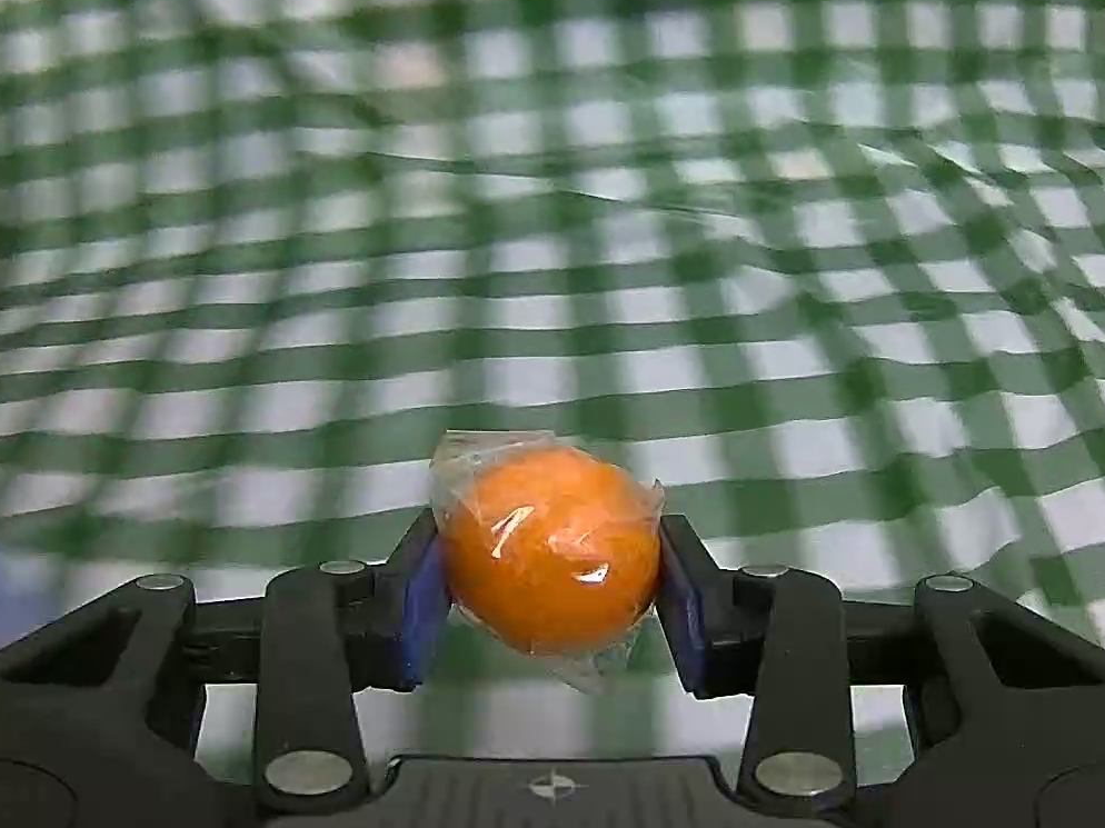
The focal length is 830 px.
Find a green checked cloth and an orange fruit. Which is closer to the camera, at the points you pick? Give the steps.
Green checked cloth: pixel (849, 71), depth ~ 53.1 cm
Orange fruit: pixel (553, 547), depth ~ 11.9 cm
Compare the depths: 11.9 < 53.1
Closer to the camera: orange fruit
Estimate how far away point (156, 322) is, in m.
0.458
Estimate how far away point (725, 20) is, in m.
0.524
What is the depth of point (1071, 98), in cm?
51.2
